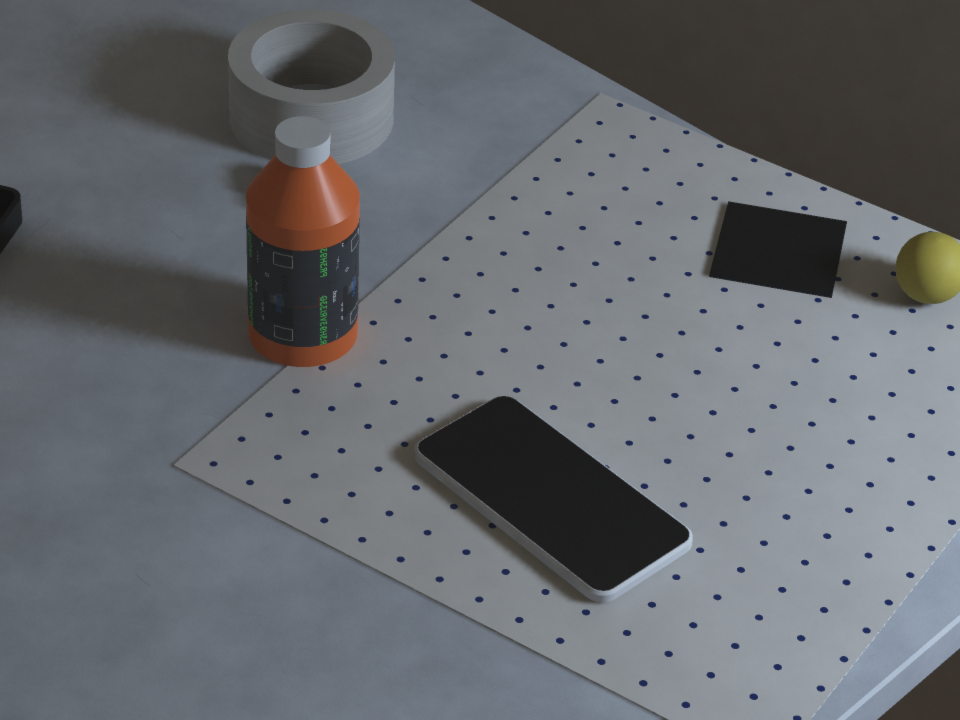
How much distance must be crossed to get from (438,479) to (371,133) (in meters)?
0.306

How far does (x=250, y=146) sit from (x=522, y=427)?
0.311 meters

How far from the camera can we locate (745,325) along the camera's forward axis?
1.577 meters

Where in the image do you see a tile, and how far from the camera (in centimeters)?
(778,249), 162.9 centimeters

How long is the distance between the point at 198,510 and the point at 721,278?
363 mm

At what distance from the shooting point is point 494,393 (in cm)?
152.2

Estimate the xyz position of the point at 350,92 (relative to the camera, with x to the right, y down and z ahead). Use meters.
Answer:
(-0.080, -0.165, 1.659)

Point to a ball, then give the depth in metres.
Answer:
(929,267), 1.570 metres

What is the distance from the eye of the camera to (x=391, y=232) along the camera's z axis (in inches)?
64.27

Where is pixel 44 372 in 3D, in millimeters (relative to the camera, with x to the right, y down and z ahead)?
(-246, 7, 1522)

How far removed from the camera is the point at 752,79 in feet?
6.628

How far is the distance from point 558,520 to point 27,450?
0.965 feet

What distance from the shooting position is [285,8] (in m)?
1.814

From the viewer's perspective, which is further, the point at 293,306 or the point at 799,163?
the point at 799,163

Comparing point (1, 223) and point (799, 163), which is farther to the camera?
point (799, 163)

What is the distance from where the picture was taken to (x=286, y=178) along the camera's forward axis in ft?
4.812

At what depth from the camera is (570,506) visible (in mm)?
1442

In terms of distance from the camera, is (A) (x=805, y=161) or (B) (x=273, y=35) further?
(A) (x=805, y=161)

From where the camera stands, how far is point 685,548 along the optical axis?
1425 millimetres
